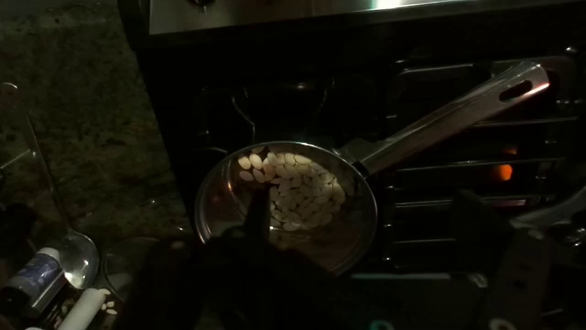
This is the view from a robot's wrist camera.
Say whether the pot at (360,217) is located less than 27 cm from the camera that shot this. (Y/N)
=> N
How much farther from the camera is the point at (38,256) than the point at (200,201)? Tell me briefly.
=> 21.8 cm farther.
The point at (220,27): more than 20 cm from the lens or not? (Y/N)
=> Y
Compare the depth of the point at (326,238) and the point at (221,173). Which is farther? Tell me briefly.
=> The point at (326,238) is more distant.
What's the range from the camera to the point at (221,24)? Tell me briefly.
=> I'd say 38.2 cm.
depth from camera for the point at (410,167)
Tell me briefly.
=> Estimated at 43.2 cm.
